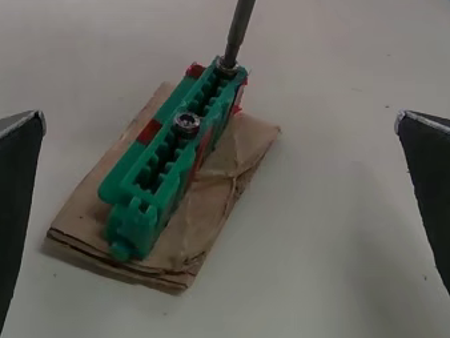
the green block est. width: 1.3 centimeters
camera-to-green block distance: 9.3 centimeters
